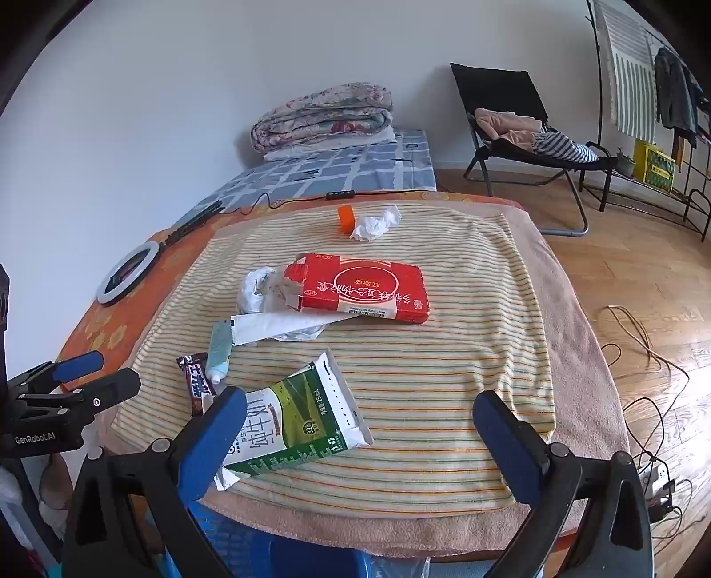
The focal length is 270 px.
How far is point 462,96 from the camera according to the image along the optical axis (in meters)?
1.079

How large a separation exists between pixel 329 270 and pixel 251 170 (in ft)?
4.229

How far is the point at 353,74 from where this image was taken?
128.1 cm

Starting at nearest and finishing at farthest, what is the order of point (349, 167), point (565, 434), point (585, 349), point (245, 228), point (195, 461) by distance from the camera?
point (195, 461) → point (565, 434) → point (585, 349) → point (245, 228) → point (349, 167)

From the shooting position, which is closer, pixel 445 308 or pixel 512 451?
pixel 512 451

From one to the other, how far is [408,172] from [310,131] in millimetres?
713

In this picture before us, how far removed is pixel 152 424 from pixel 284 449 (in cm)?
19.9

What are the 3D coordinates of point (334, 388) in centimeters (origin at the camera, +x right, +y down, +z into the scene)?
(-2.0, 6.8, 22.7)

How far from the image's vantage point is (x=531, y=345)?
0.252 metres

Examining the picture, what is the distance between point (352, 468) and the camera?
0.652ft

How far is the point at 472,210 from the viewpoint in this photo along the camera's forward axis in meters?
0.456

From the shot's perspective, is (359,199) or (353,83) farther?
(353,83)

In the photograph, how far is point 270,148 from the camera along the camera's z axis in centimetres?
119.8

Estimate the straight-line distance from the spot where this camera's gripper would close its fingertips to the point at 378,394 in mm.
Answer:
123

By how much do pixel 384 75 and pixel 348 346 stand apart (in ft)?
5.921

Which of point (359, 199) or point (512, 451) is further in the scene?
point (359, 199)

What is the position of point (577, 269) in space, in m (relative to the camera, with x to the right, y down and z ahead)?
(0.831, -0.149, 0.779)

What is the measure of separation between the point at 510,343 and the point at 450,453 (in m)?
0.131

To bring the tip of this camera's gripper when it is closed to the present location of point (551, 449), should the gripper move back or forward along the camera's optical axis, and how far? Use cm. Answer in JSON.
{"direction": "back", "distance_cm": 7.0}

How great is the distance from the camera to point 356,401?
0.241 m

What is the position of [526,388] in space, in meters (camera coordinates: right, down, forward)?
(0.162, 0.076, 0.217)

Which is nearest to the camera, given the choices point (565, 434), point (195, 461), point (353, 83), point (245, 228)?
point (195, 461)

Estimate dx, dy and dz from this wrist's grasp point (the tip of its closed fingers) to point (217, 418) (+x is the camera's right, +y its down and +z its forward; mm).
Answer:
(-51, 3, -45)

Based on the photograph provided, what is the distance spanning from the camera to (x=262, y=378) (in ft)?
0.891

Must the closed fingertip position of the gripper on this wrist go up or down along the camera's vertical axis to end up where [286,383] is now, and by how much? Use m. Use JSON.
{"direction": "down", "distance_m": 0.028}

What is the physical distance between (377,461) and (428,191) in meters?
0.584

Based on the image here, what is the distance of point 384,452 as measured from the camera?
8.08 inches
